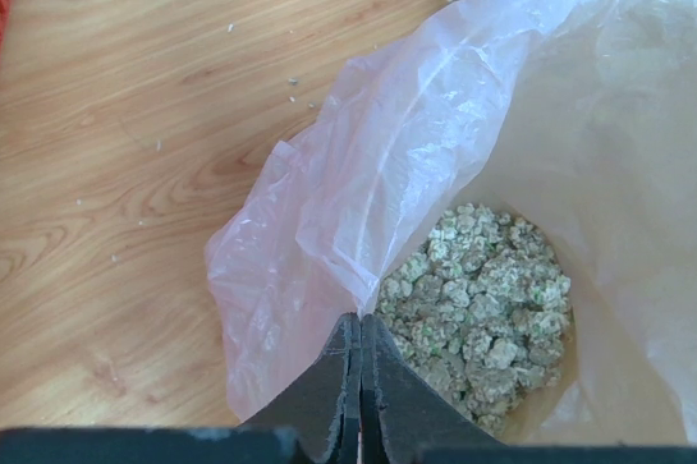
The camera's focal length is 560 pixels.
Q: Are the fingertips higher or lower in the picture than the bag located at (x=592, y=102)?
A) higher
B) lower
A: B
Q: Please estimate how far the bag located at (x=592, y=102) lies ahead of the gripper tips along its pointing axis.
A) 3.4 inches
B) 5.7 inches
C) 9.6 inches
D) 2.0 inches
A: B
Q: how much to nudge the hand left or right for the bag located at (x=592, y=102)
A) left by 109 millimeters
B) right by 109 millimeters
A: B
